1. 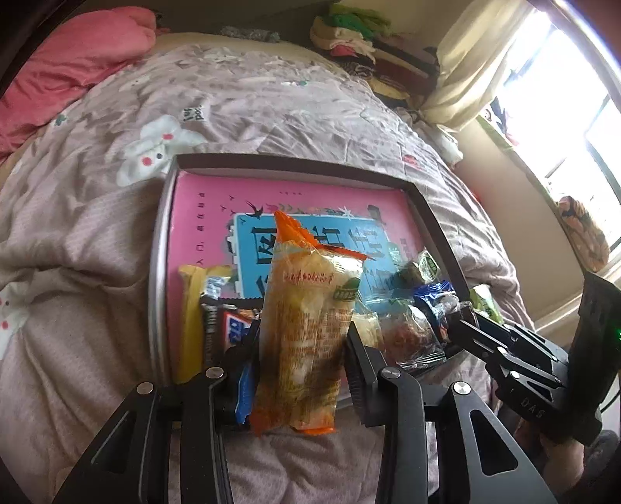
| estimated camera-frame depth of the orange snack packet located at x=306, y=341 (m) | 0.089 |
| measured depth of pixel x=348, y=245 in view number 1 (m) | 0.238 |
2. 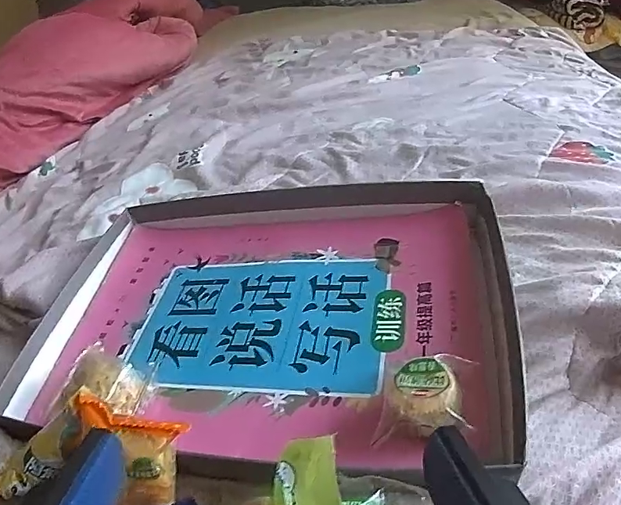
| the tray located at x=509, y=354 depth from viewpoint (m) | 0.231 |
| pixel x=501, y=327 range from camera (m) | 0.252 |
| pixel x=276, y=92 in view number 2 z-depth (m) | 0.713 |
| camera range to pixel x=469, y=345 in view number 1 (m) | 0.143 |
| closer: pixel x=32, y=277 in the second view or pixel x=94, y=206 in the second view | pixel x=32, y=277 in the second view |
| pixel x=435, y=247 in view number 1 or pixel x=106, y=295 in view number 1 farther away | pixel x=435, y=247 in view number 1 |
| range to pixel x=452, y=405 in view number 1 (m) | 0.056 |
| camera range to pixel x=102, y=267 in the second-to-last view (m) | 0.125 |
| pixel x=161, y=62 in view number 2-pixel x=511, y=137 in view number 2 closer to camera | pixel x=511, y=137 in view number 2 |
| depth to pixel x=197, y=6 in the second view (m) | 1.432 |
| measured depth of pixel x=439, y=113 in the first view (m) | 1.202 |
